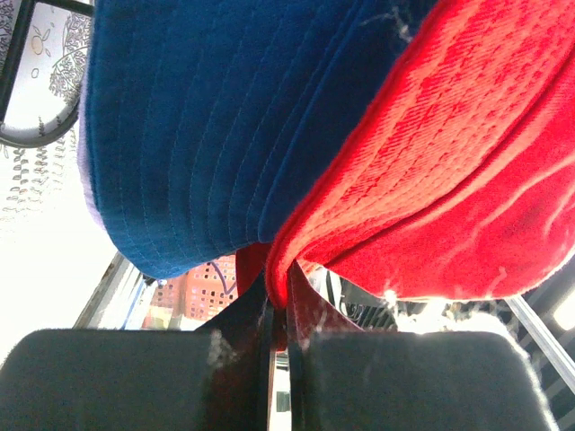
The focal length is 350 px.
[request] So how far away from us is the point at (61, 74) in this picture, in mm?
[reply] 202 mm
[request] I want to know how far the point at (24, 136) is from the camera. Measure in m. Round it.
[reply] 0.18 m
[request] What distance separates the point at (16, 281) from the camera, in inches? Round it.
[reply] 7 in
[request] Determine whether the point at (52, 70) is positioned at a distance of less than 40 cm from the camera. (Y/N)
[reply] Y
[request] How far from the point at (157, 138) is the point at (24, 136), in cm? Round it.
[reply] 12 cm
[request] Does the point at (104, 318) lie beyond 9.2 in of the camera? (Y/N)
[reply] Y
